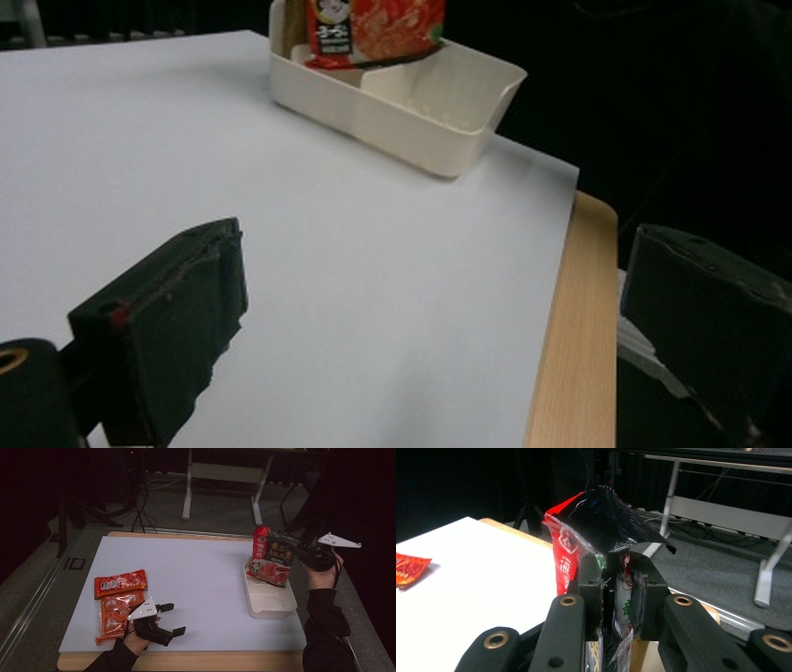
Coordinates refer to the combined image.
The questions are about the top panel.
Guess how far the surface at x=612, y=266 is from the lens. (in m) around 0.375m
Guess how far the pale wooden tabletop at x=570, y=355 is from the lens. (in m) around 0.269m
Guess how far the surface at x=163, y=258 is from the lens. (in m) around 0.069m
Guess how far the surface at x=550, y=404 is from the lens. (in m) around 0.233m
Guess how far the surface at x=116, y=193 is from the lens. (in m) around 0.248m
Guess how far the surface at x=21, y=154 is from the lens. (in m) around 0.255m
